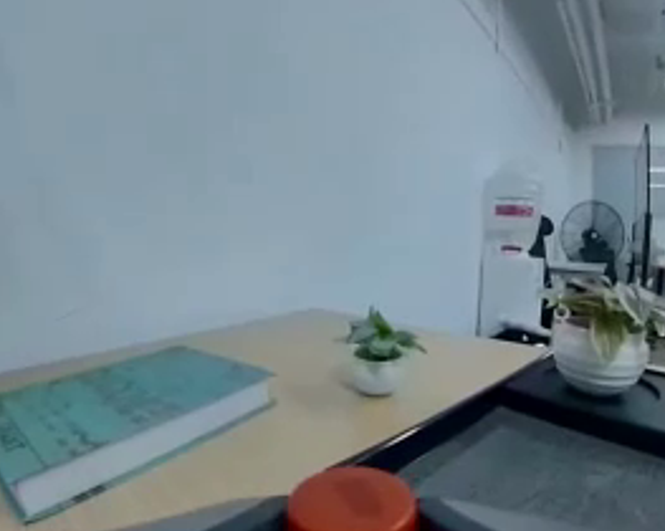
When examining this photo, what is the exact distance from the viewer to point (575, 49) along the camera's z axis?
9.927ft

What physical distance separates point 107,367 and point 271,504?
395mm

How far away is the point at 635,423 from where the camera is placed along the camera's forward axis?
175 mm

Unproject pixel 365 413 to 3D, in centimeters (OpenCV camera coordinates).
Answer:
(3.4, 15.3, 37.4)

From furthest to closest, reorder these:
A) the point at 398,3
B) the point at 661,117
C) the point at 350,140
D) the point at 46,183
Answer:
1. the point at 661,117
2. the point at 398,3
3. the point at 350,140
4. the point at 46,183

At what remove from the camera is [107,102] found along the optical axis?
0.597 meters

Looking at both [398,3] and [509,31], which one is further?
[509,31]

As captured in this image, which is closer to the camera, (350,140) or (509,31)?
(350,140)

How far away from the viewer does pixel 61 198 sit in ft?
1.796

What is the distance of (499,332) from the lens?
6.449 ft

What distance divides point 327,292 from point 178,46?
69.0cm

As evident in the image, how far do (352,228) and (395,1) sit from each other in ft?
3.017

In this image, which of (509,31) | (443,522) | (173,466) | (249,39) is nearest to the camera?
(443,522)

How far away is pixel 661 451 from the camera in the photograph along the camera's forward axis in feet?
0.517

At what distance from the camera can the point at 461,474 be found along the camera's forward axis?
0.553 feet

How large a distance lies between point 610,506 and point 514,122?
2.874 metres

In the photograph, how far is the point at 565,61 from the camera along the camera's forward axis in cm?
412.2

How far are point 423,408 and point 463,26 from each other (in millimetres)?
2091

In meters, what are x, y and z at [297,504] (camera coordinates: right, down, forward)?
(-0.010, 0.061, 0.087)

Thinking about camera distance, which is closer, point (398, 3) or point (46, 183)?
point (46, 183)

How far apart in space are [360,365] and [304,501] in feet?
1.065

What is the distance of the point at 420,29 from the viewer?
4.731 ft

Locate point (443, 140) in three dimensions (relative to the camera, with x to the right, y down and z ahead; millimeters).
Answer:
(482, -555, 1610)
